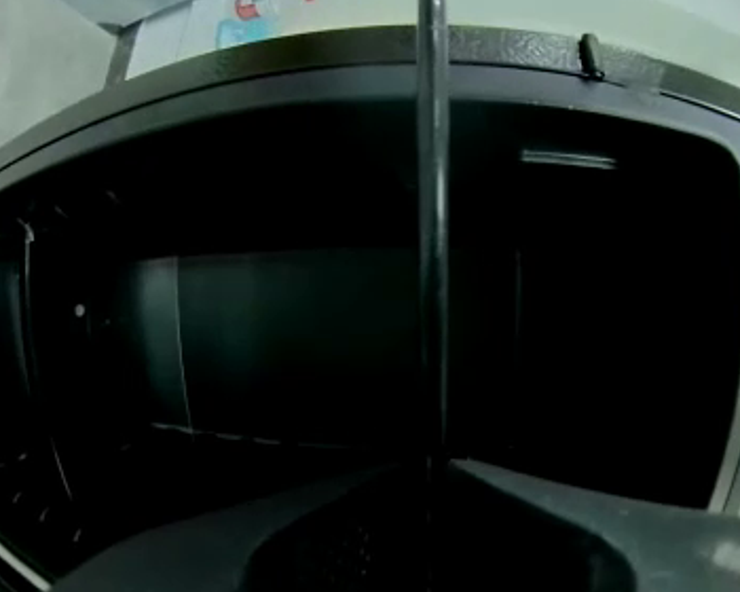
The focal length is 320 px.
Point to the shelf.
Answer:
(428, 182)

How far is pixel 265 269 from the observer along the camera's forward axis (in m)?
0.39

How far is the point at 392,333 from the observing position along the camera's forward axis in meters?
0.37

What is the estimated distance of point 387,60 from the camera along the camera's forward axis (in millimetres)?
97

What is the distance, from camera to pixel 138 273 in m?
0.42

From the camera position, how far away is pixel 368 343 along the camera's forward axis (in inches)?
14.86

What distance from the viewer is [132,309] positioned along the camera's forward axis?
437 millimetres

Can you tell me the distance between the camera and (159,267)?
1.365 ft

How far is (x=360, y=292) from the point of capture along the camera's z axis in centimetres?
37.0
